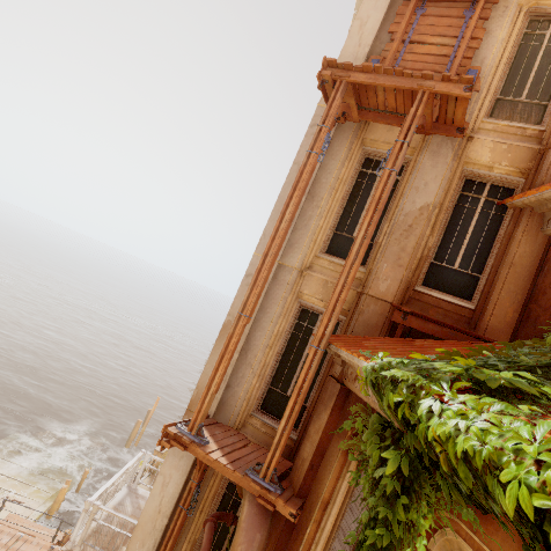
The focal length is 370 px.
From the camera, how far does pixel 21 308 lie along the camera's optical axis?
71266 millimetres

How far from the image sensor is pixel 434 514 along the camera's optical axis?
3.32 meters

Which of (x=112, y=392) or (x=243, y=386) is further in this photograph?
(x=112, y=392)

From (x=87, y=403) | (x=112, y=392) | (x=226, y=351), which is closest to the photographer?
(x=226, y=351)

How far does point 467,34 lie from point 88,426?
43.3m

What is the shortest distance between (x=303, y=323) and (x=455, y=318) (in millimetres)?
3124

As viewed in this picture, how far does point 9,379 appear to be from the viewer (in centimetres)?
4128

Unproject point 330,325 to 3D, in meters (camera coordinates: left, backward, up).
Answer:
(-0.94, -6.19, -0.86)

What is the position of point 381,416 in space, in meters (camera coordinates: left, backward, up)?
(-1.41, -4.81, -1.87)

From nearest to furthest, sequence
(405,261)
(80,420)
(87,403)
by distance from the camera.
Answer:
1. (405,261)
2. (80,420)
3. (87,403)

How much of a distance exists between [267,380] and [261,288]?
253 cm

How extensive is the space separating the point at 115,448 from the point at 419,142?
1534 inches

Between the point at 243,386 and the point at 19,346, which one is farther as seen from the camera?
the point at 19,346

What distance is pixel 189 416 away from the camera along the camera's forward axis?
8.23 metres

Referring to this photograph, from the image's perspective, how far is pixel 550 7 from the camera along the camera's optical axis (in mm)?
7984

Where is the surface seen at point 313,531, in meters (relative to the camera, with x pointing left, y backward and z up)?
(-0.58, -5.44, -3.89)

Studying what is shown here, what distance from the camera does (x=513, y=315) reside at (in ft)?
21.7

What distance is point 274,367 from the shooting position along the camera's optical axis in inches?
328

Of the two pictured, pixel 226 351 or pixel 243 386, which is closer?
pixel 226 351

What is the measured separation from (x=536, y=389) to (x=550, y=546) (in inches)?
48.9

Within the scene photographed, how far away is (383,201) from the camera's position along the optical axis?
6399 millimetres

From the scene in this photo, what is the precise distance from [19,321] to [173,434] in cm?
7024

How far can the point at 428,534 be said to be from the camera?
10.9 feet
